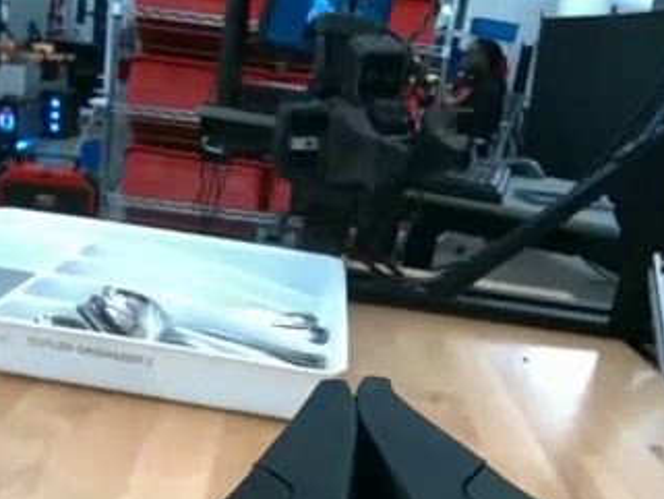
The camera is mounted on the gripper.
Is the silverware located at (131, 315) at less than 20 cm from the camera? nope
Does the point at (274, 336) appear deeper in the image than the point at (199, 450)? yep
Which is closer to the camera if you compare the point at (272, 402) and the point at (160, 114)? The closer one is the point at (272, 402).
Could you check which is nearer to the camera, the tray located at (44, 344) or the point at (178, 112)? The tray located at (44, 344), it seems.
